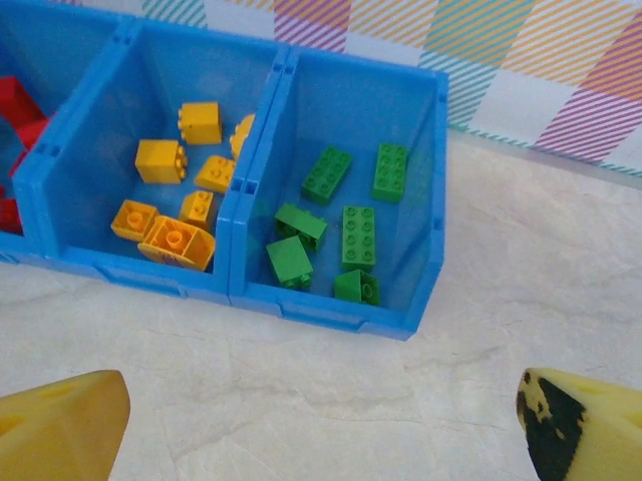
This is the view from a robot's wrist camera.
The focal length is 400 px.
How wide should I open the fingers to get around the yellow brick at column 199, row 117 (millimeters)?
The estimated width of the yellow brick at column 199, row 117 is 46 millimeters.
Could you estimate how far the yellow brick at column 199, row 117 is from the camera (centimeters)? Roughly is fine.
The yellow brick at column 199, row 117 has a depth from the camera of 42 centimeters.
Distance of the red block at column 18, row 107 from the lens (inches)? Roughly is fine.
The distance between the lens and the red block at column 18, row 107 is 15 inches.
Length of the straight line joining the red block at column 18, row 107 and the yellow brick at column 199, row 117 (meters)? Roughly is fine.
In the real scene, the red block at column 18, row 107 and the yellow brick at column 199, row 117 are separated by 0.17 meters, point to point.
